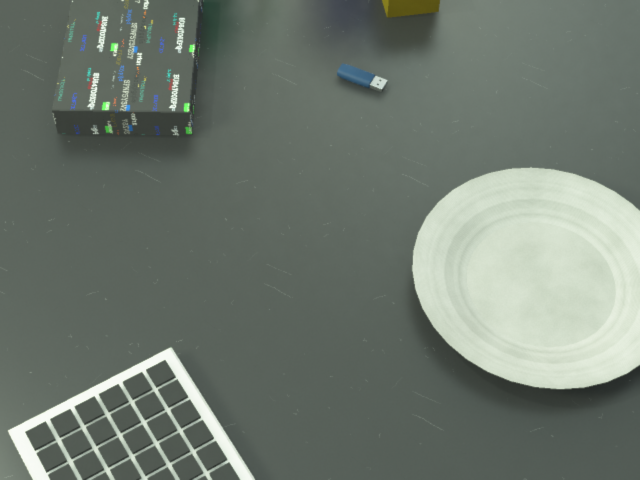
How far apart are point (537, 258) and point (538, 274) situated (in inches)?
0.60

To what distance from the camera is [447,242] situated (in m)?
0.93

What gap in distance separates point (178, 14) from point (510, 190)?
1.097 ft

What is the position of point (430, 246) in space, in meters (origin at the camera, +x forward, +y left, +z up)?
(0.926, -0.087, -0.005)

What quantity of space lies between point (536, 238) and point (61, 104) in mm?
407

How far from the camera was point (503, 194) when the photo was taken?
961mm

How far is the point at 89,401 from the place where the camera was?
84.3cm

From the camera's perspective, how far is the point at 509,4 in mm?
1107

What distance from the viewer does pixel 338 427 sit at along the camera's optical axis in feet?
2.80

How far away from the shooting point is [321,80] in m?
1.05

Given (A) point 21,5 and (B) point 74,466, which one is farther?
(A) point 21,5

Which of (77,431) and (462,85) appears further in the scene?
(462,85)

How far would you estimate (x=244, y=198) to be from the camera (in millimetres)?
971

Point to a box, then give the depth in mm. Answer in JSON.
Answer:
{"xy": [129, 67], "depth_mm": 1010}

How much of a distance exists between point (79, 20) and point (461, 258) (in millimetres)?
400

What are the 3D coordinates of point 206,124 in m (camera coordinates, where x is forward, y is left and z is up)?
(1.016, 0.098, 0.099)

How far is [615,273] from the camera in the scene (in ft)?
3.05

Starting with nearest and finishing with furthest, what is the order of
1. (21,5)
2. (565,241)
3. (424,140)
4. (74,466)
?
(74,466), (565,241), (424,140), (21,5)
